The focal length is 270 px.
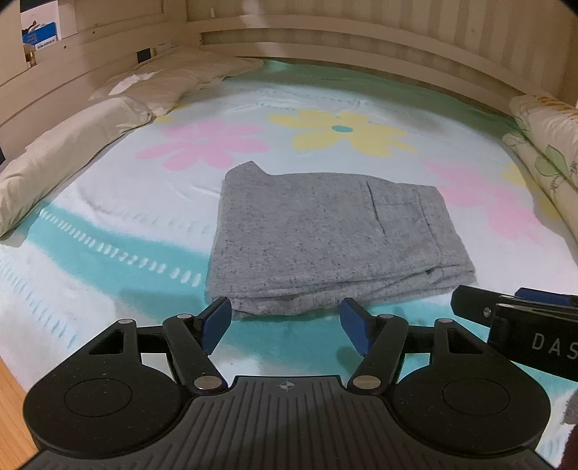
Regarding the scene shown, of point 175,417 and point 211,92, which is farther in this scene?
point 211,92

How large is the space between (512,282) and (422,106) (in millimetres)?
758

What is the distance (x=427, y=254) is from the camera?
12.66 inches

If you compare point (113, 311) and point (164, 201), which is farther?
point (164, 201)

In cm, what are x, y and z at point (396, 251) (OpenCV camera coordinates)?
(13.4, 1.3, 32.3)

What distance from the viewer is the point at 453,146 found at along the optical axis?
59.7 cm

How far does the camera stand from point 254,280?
0.294 meters

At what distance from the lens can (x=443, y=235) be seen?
13.52 inches

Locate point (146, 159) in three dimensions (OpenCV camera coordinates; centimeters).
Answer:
(-31.6, -18.0, 51.2)

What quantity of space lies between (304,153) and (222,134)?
20.8 centimetres

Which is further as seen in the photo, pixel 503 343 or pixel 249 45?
pixel 249 45

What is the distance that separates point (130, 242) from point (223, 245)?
0.160 m

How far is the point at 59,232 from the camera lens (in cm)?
35.7

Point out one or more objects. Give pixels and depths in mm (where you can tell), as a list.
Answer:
- grey pants [325,235]: 342 mm
- pocket slit [374,206]
- bed sheet [108,253]: 335 mm
- slatted rail [361,40]: 895 mm

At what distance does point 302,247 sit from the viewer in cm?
32.9

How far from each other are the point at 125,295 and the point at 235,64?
108.3cm

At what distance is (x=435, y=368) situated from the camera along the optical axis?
62 millimetres

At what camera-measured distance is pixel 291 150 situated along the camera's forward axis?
0.528 m
